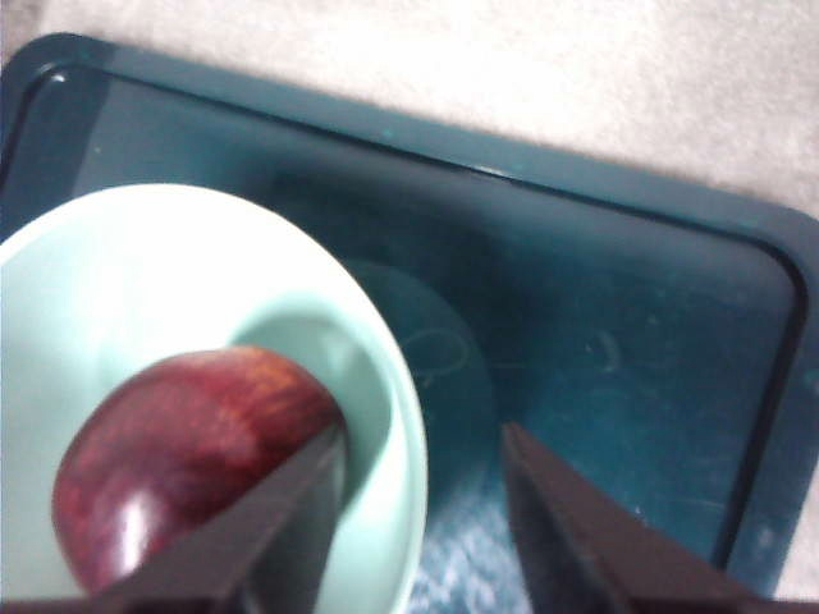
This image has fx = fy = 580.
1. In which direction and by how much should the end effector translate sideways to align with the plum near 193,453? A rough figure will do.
left 4 cm
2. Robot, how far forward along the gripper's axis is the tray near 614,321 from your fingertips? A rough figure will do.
4 cm
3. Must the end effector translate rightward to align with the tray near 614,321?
yes
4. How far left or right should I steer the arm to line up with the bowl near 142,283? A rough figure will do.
left 7 cm
